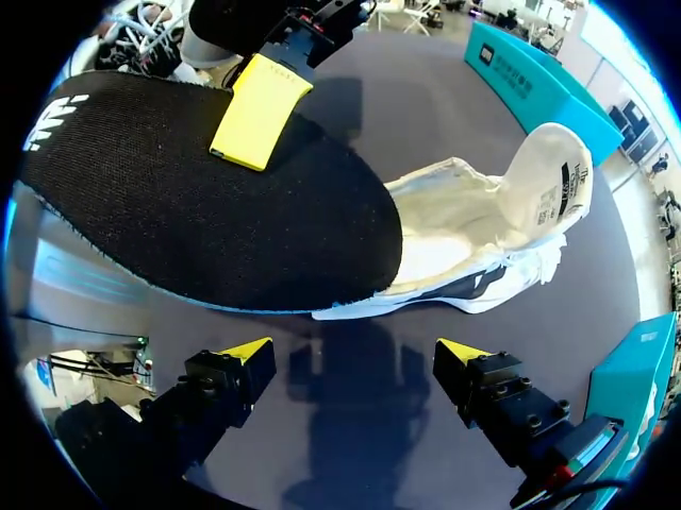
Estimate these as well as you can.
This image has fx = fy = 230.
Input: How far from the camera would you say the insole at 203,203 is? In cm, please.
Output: 5.4 centimeters or so.
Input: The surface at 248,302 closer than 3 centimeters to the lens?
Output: no
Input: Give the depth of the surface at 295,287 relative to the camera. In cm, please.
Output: The camera is 7.2 centimeters from the surface at 295,287.
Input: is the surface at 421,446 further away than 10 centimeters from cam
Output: yes
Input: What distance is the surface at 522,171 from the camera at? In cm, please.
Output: Maybe 10.0 centimeters.
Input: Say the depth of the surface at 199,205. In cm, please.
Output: Roughly 5.3 centimeters from the viewpoint.
